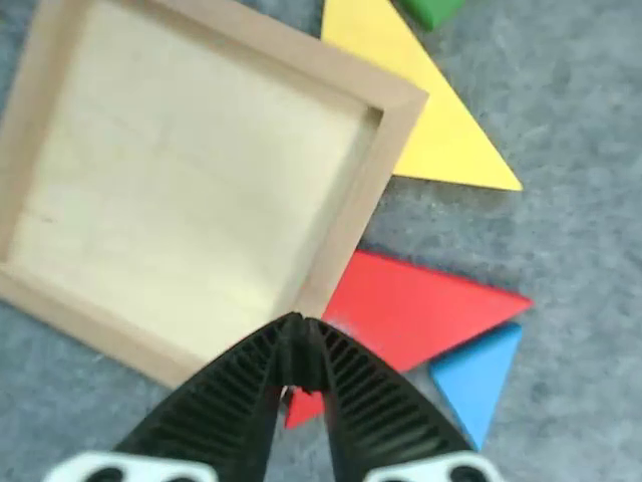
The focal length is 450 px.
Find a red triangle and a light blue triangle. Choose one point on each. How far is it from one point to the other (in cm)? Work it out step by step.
Red triangle: pixel (408, 311), depth ~ 14.8 cm
Light blue triangle: pixel (471, 374), depth ~ 15.0 cm
Offset in the image plane ~ 3.0 cm
Depth offset = 15.0 - 14.8 = 0.2 cm
Straight-line distance = sqrt(offset in the image plane**2 + depth offset**2) = sqrt(3.0**2 + 0.2**2) = 3.0 cm
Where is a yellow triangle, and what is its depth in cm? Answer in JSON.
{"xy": [448, 150], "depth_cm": 14.0}
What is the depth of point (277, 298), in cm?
15.6
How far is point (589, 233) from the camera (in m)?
0.150
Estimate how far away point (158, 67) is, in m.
0.145
